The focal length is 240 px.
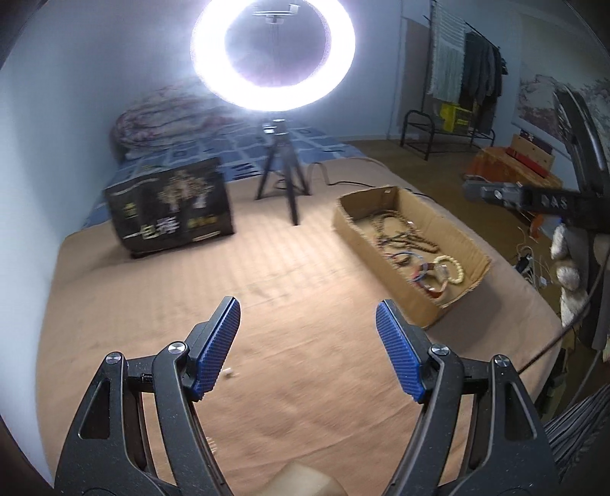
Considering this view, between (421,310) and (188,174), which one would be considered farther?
(188,174)

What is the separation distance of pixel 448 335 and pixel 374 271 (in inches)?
6.00

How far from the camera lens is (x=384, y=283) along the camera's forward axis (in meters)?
0.331

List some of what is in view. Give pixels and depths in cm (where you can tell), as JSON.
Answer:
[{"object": "black printed box", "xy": [171, 208], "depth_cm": 36.0}, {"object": "clothes rack", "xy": [469, 65]}, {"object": "jewelry", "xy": [411, 244], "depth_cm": 40.1}, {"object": "open cardboard box", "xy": [472, 252], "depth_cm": 32.9}, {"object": "bed", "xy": [305, 267], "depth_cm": 37.1}, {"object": "black tripod", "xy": [284, 172]}]

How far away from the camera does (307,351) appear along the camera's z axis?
0.864 feet

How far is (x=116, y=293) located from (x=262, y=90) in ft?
1.411

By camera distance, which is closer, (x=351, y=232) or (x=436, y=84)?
(x=351, y=232)

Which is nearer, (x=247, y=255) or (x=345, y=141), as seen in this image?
(x=247, y=255)

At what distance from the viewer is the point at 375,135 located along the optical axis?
1991 millimetres

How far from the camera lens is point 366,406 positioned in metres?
0.208

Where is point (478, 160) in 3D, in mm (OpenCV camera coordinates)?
(1232, -574, 1273)

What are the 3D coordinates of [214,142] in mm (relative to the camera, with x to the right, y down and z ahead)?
(-405, -439, 927)

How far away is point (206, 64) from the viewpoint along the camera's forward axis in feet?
0.888

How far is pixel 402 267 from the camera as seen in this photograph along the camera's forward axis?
364mm

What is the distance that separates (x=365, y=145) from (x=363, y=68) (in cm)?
68.9

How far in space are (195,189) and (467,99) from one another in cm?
258.4

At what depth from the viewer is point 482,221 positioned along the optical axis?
3.476ft

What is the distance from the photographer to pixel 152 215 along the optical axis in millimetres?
350
